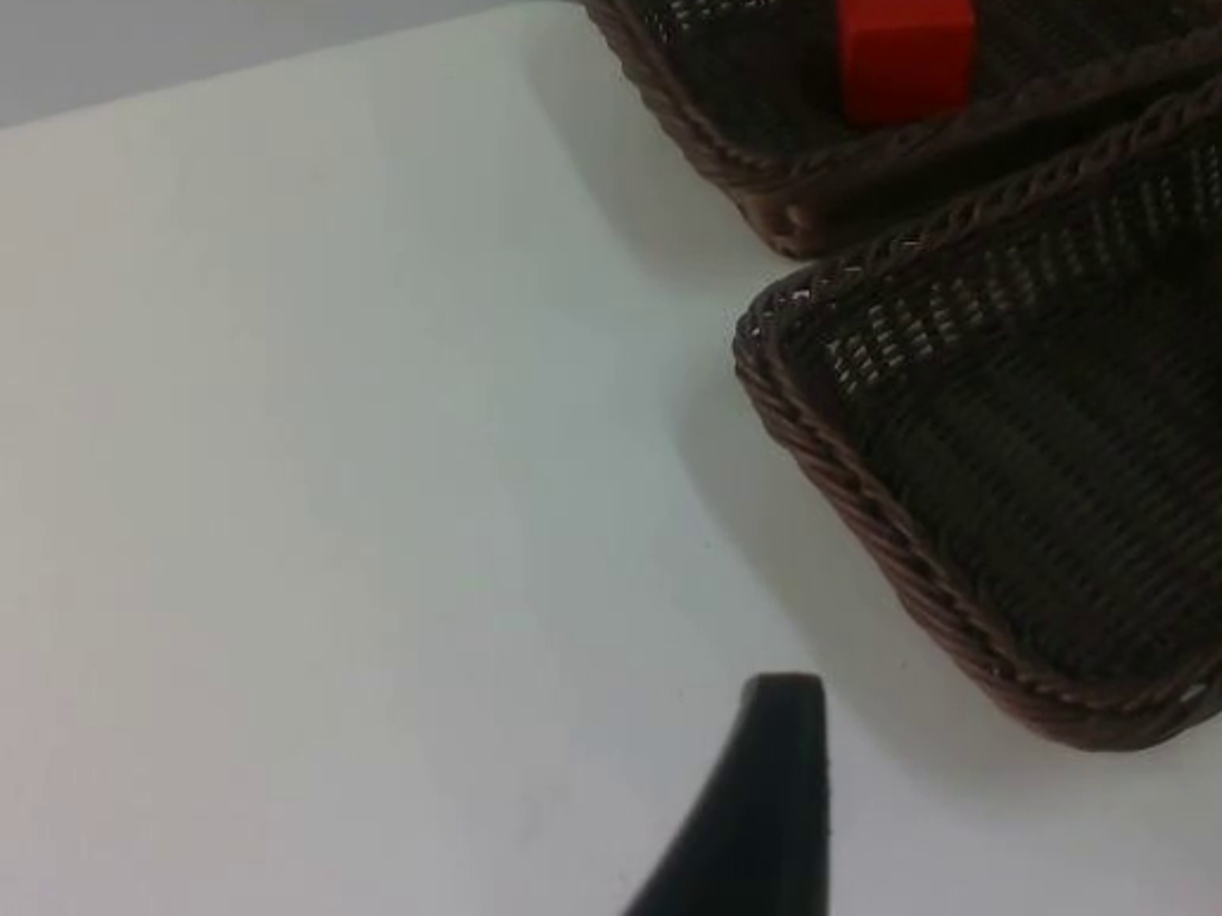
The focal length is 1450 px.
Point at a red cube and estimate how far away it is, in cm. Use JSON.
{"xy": [905, 1], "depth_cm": 57.7}
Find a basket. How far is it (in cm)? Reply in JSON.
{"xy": [1009, 387], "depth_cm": 51.7}
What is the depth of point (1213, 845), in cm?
42.1
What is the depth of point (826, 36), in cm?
65.2
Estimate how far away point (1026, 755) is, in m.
0.441
